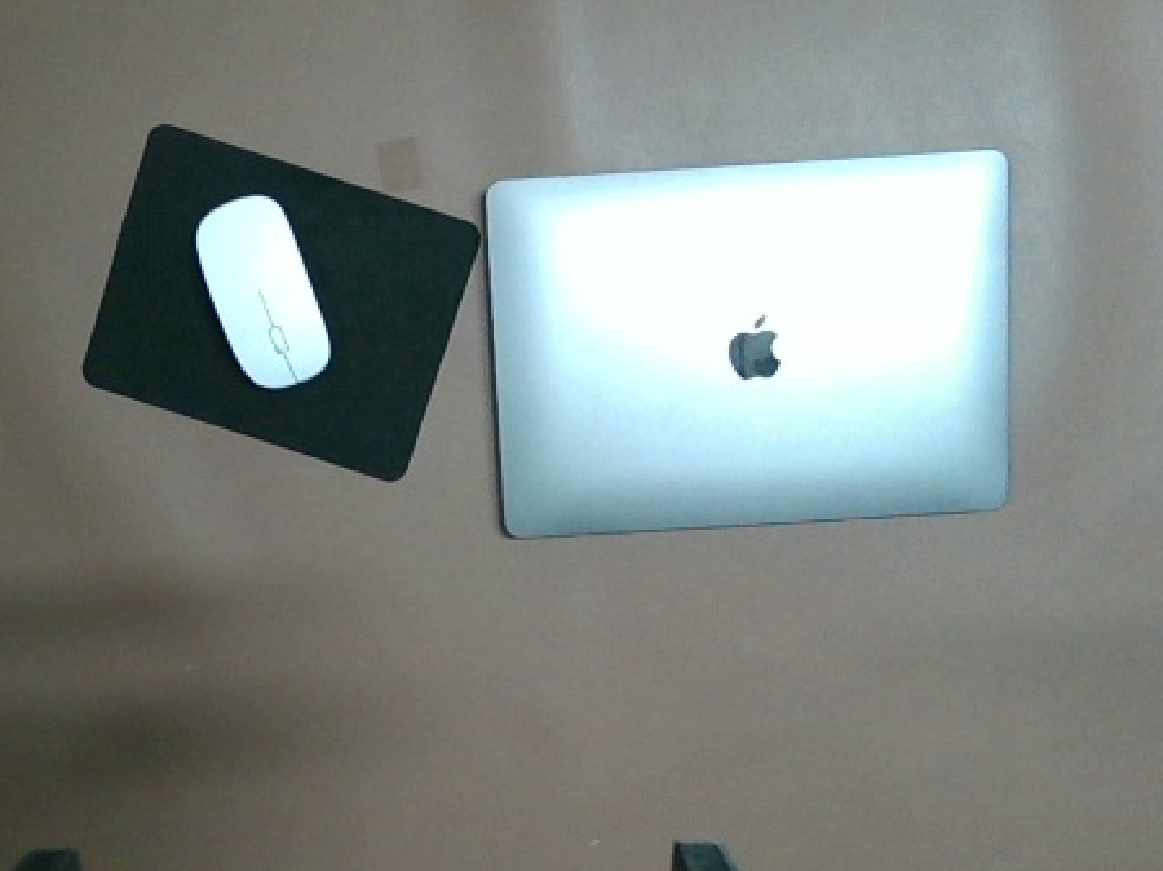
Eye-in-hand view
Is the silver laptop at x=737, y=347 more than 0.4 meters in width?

no

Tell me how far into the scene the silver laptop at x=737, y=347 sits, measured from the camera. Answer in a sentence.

By my estimate, the silver laptop at x=737, y=347 is 0.588 meters from the camera.

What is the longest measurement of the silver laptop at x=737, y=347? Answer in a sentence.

The actual length of the silver laptop at x=737, y=347 is close to 0.299 meters.

